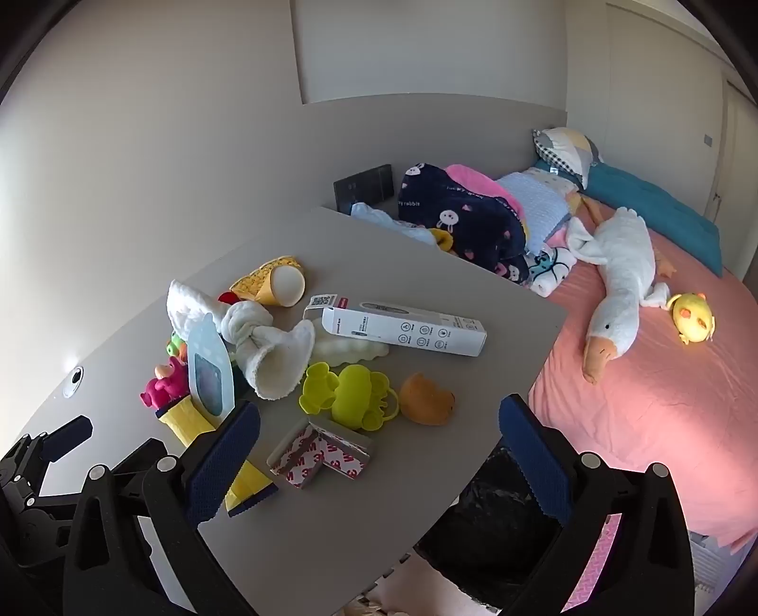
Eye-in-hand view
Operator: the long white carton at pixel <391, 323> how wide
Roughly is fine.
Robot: About 0.04 m
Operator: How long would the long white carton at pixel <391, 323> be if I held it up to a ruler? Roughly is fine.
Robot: About 0.16 m
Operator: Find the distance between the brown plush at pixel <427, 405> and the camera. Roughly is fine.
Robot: About 0.22 m
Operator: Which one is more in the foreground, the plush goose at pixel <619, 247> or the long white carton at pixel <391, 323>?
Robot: The long white carton
